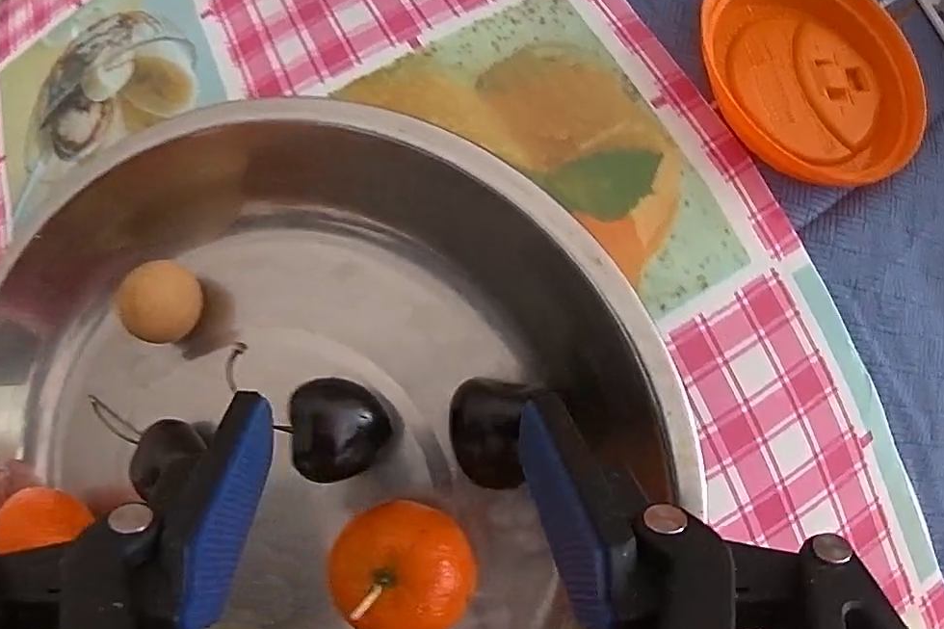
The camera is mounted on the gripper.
**Question:** if the fingers only open to 2 in, is the dark cherry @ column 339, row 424 too wide for them?
**Answer:** No

**Question:** Relative to the orange lid, which way is the dark cherry in the photo: right or left?
**Answer:** left

**Question:** which way does the round tan longan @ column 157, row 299 need to move to get to the dark cherry? left or right?
**Answer:** right

**Question:** Moving the metal tray @ column 355, row 242 toward the dark cherry: up or down, as seen in the picture?
**Answer:** down

**Question:** If the metal tray @ column 355, row 242 had to go to where the round tan longan @ column 157, row 299 is, what would the move be in the camera's left/right, up/down and forward/back directions? Use inches.
**Answer:** 2.3 left; 0.7 down; 0.3 back

**Question:** To get to the metal tray @ column 355, row 242, does the orange lid need to travel up or down in the frame?
**Answer:** down

